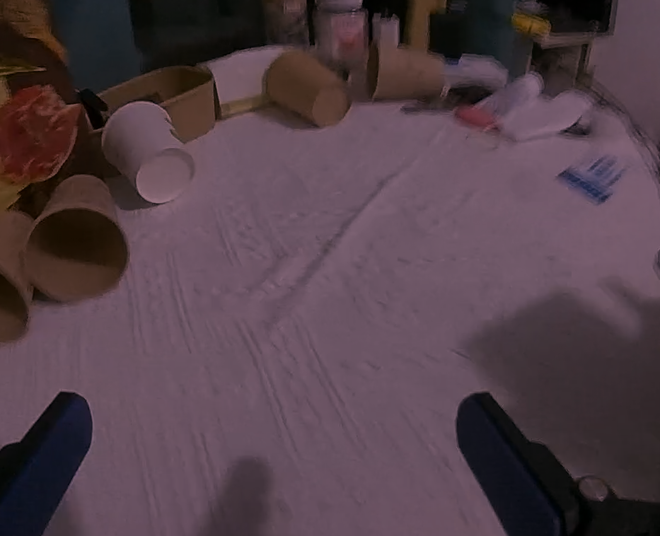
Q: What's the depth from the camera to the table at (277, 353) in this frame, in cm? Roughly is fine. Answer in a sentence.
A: It's about 24 centimetres away.
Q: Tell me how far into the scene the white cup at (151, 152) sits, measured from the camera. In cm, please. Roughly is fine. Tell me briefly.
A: About 32 centimetres from the camera.
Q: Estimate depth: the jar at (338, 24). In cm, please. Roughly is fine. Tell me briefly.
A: Approximately 53 centimetres.
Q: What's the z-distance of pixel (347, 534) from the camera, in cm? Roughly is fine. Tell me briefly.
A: Roughly 17 centimetres.
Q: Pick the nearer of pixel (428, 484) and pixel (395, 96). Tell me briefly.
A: Going with pixel (428, 484).
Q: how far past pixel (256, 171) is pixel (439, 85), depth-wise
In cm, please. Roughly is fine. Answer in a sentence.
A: That's about 9 centimetres.
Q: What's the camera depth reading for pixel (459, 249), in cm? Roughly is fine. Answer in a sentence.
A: It's 31 centimetres away.
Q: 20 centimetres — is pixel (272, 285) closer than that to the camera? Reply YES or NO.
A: NO
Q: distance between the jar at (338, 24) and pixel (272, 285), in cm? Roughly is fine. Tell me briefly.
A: About 43 centimetres.
